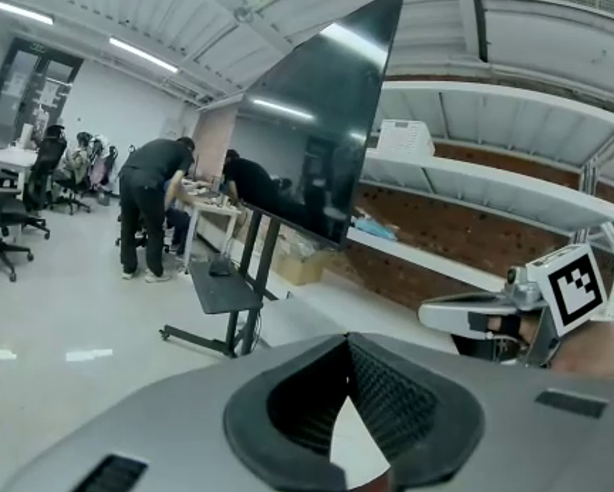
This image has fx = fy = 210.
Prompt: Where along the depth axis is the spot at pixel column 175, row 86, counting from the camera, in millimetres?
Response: Looks like 3667 mm.

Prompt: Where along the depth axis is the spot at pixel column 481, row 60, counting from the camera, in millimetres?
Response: Looks like 995 mm.

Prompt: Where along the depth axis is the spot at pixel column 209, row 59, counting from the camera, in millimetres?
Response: Looks like 2742 mm.

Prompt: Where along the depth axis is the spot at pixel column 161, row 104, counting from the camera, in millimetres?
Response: Looks like 3851 mm.

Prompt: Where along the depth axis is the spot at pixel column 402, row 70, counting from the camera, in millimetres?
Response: Looks like 1465 mm.

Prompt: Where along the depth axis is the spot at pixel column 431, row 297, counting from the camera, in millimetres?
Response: Looks like 1335 mm.

